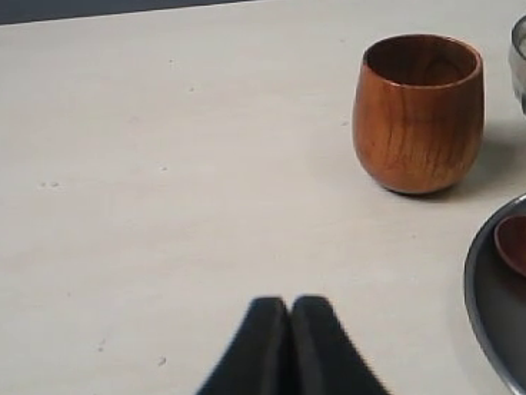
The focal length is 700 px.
Report the depth value at the cup. Answer in inches.

14.5

Width across the cup, please. Answer in inches.

2.8

